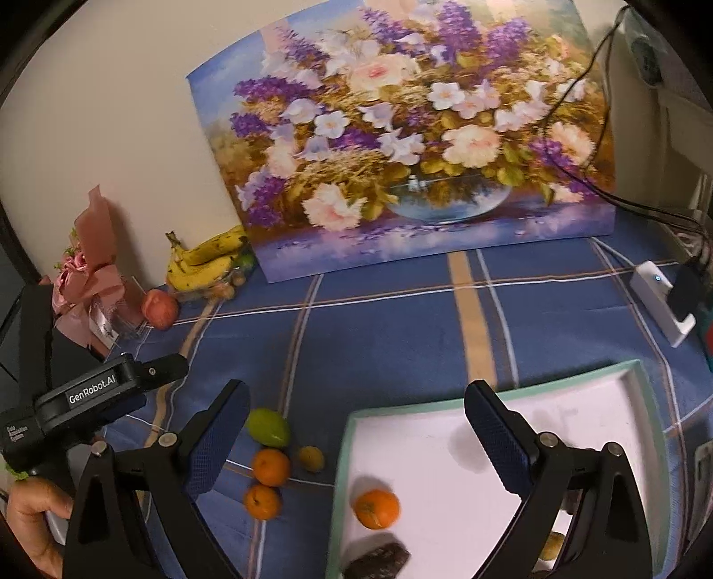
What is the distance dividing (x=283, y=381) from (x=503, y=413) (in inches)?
10.46

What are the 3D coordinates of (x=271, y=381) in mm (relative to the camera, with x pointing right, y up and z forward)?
(-100, -91, 306)

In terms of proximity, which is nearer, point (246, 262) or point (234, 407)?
point (234, 407)

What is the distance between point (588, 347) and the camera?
0.20 meters

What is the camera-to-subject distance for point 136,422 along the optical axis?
31.9 centimetres

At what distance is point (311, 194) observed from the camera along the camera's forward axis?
13.72 inches

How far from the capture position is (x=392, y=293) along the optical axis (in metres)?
0.34

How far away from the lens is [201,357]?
14.69 inches

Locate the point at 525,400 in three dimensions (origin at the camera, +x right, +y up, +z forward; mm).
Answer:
(148, -83, 195)

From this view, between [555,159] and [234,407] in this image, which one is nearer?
[234,407]

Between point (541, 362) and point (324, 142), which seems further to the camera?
point (324, 142)

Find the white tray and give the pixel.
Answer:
[445, 450]

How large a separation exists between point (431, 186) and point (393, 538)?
0.38 metres

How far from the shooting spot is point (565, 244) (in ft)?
1.00

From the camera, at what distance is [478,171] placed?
0.29m

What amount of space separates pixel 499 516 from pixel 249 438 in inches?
10.23

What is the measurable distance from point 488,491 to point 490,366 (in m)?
0.12

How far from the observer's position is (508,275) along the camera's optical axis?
0.989 feet
